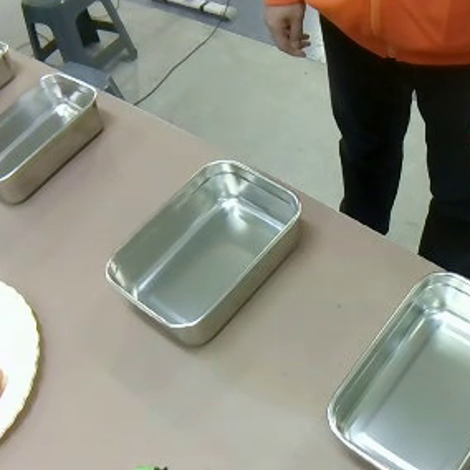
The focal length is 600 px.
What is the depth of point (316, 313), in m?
0.57
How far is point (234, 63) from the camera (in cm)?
217.5
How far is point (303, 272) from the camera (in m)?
0.59
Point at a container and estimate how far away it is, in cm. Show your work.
Position in the image: (214, 242)
Edge pixels: (146, 315), (268, 179)
Size in the image = √((268 − 146)² + (315 − 179)²) = 183 px
Physical size ≈ 18.4 cm
Distance = focal length × physical size / size in the image = 600 × 18.4 / 183 = 60.3 cm
